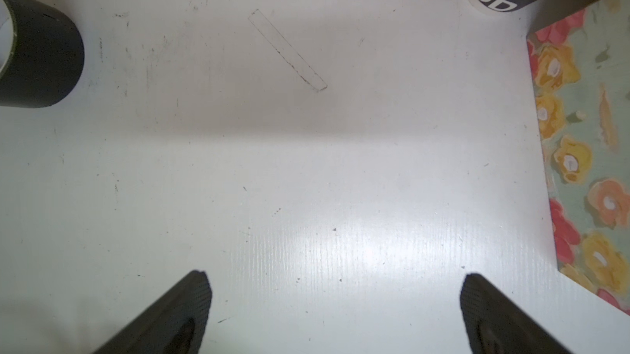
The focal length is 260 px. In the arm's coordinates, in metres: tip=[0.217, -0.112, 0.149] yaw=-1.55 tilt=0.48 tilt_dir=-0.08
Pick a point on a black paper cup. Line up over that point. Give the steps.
Black paper cup: pixel (38, 58)
Where the gripper would land: (325, 202)
Error right in the image ≈ -0.218 m
Error up in the image ≈ 0.112 m
Image right, in the arm's axes = (cos(yaw), sin(yaw)) = (cos(-1.55), sin(-1.55)) = (0.021, -1.000)
Image up, in the arm's axes = (-sin(yaw), cos(yaw)) = (1.000, 0.021)
Move = error right × image right + error up × image up = -0.218 × (0.021, -1.000) + 0.112 × (1.000, 0.021) = (0.107, 0.220) m
New position = tip + move = (0.217, -0.112) + (0.107, 0.220) = (0.324, 0.108) m
Length of the move = √(0.107² + 0.220²) = 0.245 m
Lined up already (within 0.02 m)? 0.245 ≥ 0.02, so no
